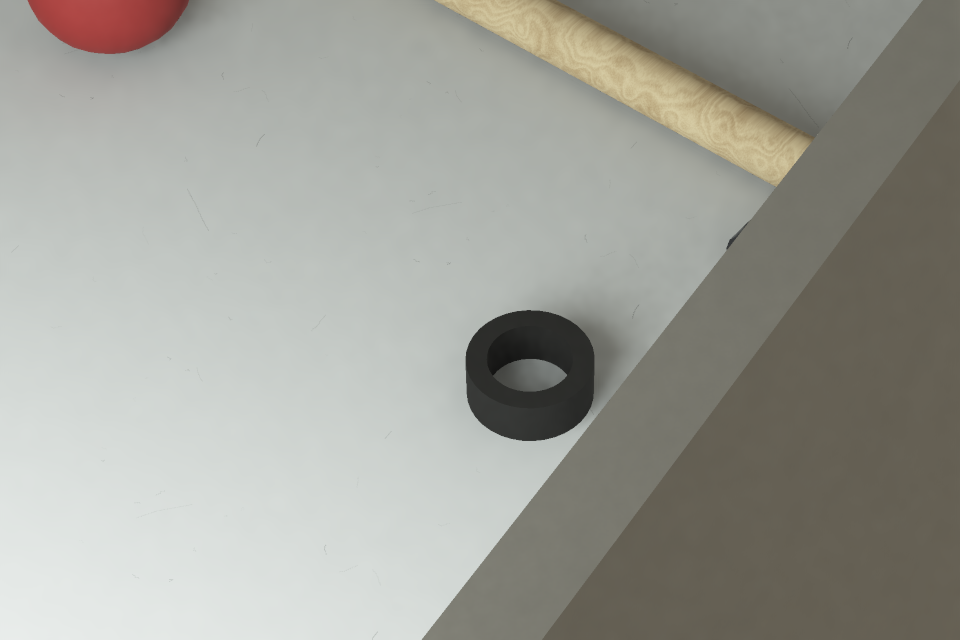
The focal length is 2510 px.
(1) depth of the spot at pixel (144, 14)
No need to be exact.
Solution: In camera coordinates, the spot at pixel (144, 14) has a depth of 103 centimeters.
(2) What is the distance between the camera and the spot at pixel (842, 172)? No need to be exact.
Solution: The picture puts the spot at pixel (842, 172) at a depth of 57 centimeters.
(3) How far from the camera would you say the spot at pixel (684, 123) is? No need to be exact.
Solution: The spot at pixel (684, 123) lies at roughly 101 centimeters from the camera.
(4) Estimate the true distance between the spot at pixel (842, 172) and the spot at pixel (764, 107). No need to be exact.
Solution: Going straight from the spot at pixel (842, 172) to the spot at pixel (764, 107) covers 47 centimeters.
